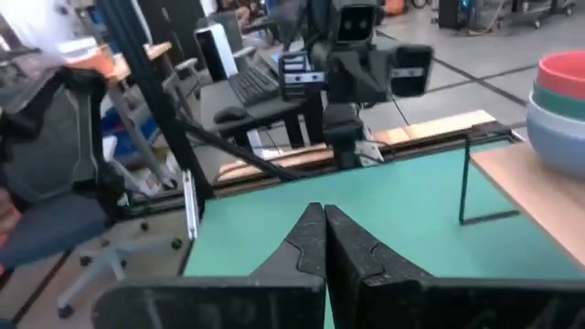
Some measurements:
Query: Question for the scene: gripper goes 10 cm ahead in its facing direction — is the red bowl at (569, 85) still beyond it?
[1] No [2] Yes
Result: [2]
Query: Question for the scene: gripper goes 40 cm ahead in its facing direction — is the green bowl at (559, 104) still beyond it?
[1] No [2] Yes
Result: [1]
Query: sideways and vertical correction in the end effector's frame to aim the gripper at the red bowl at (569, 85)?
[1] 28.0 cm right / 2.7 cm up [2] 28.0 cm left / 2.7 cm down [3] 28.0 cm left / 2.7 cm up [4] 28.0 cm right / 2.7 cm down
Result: [1]
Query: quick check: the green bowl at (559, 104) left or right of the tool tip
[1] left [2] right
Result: [2]
